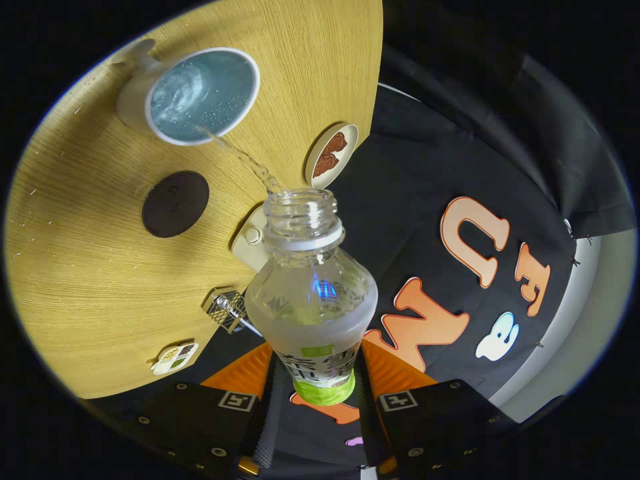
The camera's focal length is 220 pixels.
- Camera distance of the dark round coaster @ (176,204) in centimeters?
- 23.7 cm
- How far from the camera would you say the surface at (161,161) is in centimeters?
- 18.2 cm
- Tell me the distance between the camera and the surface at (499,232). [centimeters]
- 58.9 cm
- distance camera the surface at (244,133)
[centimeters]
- 25.8 cm
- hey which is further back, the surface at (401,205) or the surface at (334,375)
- the surface at (401,205)
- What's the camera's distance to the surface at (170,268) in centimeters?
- 30.5 cm
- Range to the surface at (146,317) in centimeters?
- 29.7 cm
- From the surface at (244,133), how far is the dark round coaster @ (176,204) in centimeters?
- 14.4 cm
